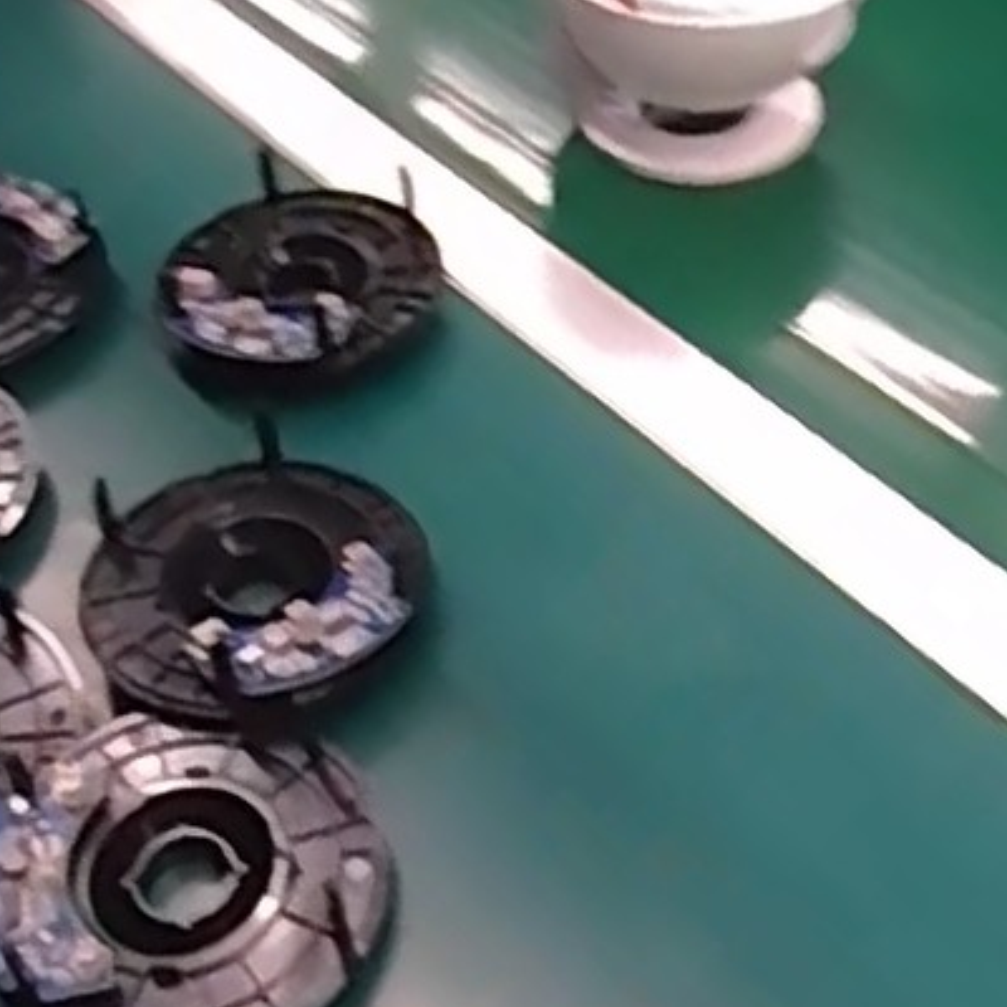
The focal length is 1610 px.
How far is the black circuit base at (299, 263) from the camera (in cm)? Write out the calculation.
Opposite edges: (157, 274), (445, 274)
Real size ≈ 10.3 cm
Apparent size = 445 - 157 = 288 px
Depth = focal length · real size / apparent size = 1610 · 10.3 / 288 = 57.6 cm
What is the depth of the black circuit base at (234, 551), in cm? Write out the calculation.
Opposite edges: (81, 577), (433, 577)
Real size ≈ 10.4 cm
Apparent size = 433 - 81 = 352 px
Depth = focal length · real size / apparent size = 1610 · 10.4 / 352 = 47.6 cm
